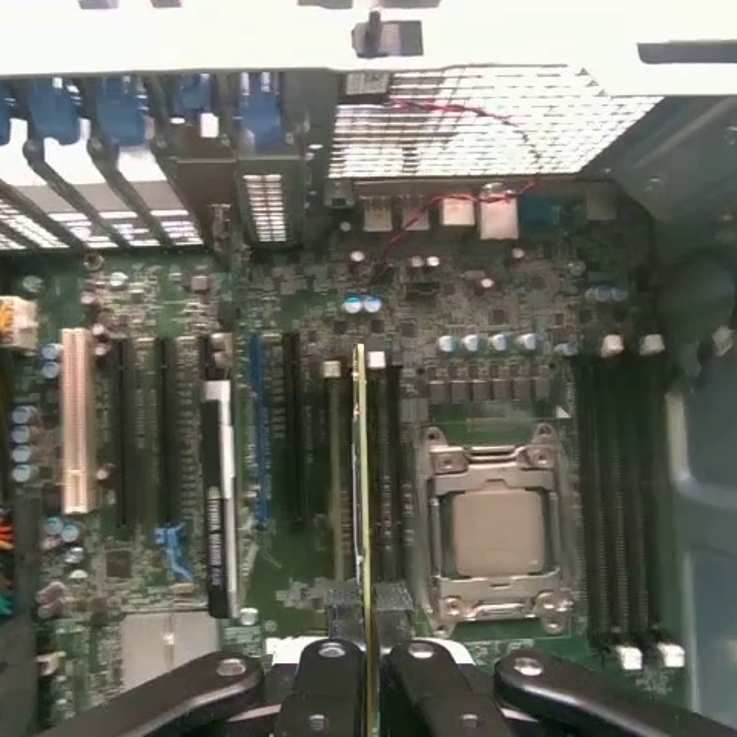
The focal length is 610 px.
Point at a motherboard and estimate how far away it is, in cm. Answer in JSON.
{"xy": [244, 469], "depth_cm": 24.2}
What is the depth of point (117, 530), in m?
0.292
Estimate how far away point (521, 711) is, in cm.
10.4
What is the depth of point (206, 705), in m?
0.095
